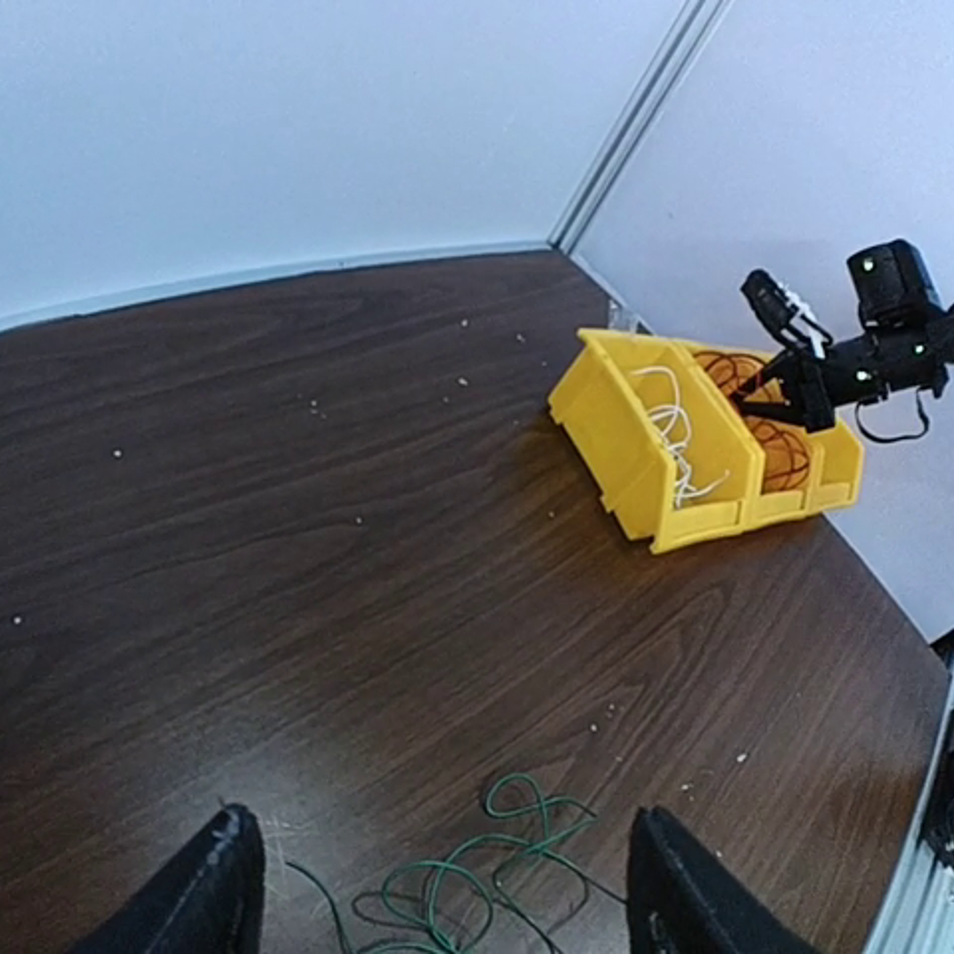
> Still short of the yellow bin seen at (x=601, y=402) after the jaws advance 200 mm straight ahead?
yes
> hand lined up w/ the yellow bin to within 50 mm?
no
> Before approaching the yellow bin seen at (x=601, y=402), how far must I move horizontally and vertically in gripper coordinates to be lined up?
right: 118 mm, down: 52 mm
